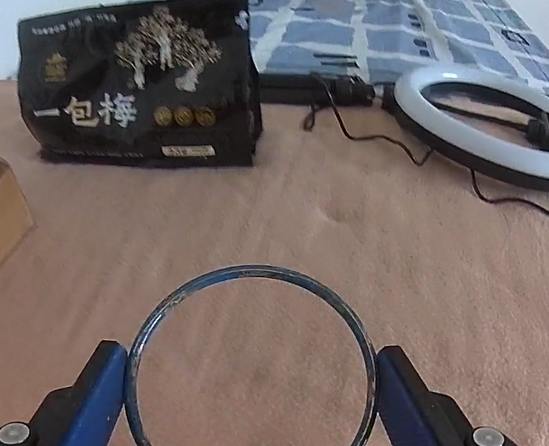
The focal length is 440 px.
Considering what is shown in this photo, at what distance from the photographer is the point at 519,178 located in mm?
350

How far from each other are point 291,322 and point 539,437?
0.177 m

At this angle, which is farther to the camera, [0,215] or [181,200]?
[181,200]

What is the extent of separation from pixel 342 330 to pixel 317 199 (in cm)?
12.7

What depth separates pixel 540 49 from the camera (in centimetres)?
73.4

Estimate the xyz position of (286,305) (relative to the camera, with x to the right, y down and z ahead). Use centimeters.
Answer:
(0.8, 5.4, 28.1)

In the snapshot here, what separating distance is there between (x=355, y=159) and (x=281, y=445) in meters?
0.271

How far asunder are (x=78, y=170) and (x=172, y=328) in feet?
0.719

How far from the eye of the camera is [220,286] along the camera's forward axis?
0.294m

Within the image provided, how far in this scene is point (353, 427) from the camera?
0.218 meters

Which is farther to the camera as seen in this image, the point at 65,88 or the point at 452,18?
the point at 452,18

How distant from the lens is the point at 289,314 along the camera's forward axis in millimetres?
277

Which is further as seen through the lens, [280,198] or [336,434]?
[280,198]

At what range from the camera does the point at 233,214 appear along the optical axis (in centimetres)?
34.8

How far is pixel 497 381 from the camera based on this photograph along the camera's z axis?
0.233 m

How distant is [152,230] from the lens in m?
0.334

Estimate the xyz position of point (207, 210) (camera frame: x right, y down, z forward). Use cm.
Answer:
(-5.4, -1.0, 35.1)

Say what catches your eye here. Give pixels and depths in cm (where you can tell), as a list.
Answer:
- thin blue bangle (250,270)
- black snack bag (140,89): 36.6 cm
- ring light (498,128)
